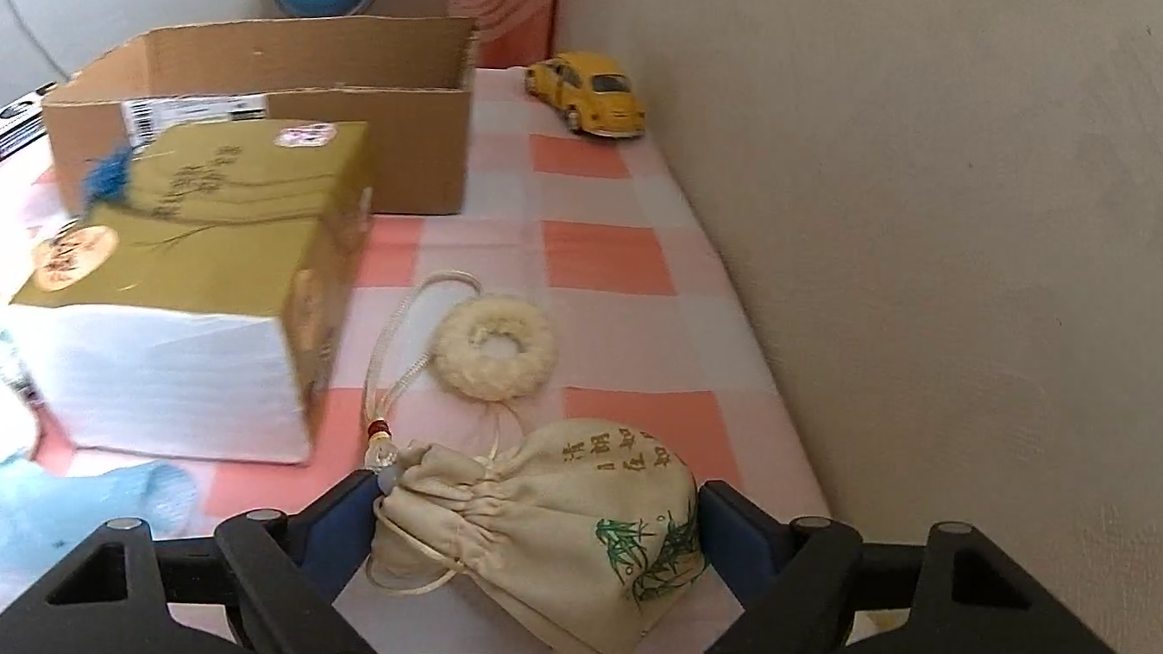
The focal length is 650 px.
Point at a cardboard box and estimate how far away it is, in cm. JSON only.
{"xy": [431, 74], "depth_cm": 37.4}
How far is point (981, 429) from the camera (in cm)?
13.6
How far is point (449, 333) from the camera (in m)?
0.218
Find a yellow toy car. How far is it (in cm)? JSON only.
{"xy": [585, 85], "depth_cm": 38.6}
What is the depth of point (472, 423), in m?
0.204
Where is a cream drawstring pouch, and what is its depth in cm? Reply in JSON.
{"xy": [575, 526], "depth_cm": 11.9}
